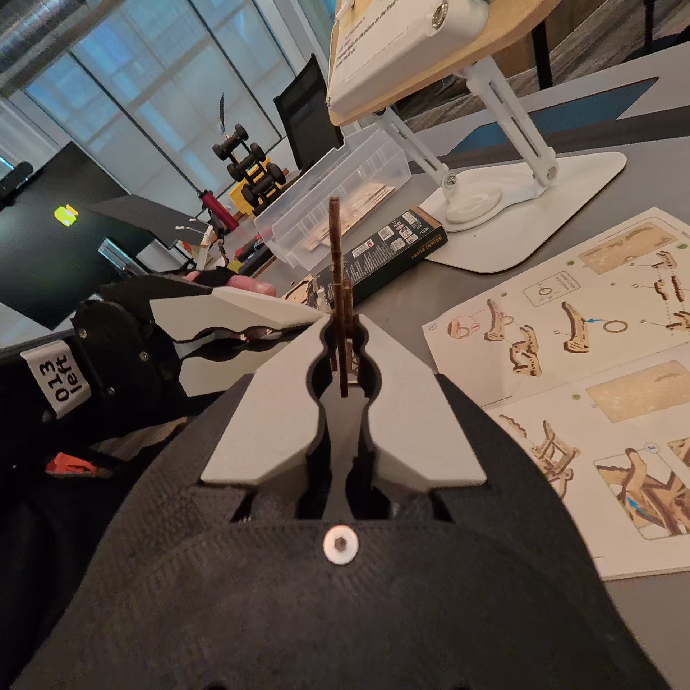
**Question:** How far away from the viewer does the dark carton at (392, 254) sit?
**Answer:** Roughly 33.9 centimeters.

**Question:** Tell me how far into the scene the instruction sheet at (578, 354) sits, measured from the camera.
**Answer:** 17.3 centimeters or so.

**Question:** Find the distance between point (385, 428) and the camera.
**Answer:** Looks like 7.6 centimeters.

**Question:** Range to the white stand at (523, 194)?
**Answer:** That's 30.3 centimeters.

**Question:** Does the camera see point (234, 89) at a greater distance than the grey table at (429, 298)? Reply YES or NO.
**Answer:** YES

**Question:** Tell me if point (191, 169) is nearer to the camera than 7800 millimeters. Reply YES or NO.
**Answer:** YES

